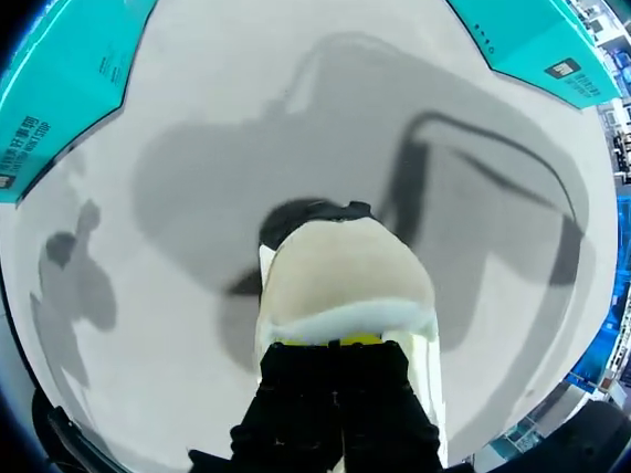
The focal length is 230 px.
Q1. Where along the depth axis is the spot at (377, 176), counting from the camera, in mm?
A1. 165 mm

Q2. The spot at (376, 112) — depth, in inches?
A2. 6.4 in

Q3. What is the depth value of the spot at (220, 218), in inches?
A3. 6.3 in

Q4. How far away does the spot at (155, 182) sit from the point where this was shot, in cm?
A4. 15.4 cm

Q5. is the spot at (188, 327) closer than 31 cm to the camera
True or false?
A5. true

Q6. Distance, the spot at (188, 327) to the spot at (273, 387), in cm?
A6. 13.6 cm

